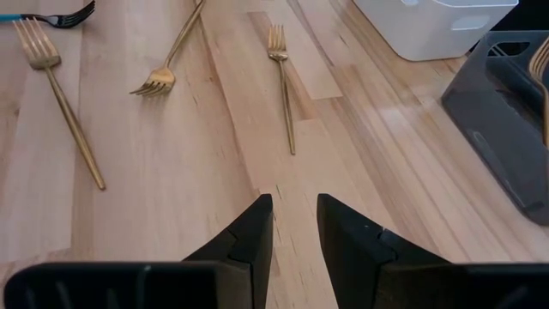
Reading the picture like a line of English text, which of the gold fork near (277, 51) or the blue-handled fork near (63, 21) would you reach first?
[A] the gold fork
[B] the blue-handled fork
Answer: [B]
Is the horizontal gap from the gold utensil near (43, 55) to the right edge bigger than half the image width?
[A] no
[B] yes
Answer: [B]
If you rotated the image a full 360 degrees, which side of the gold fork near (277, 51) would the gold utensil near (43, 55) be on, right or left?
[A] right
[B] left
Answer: [B]
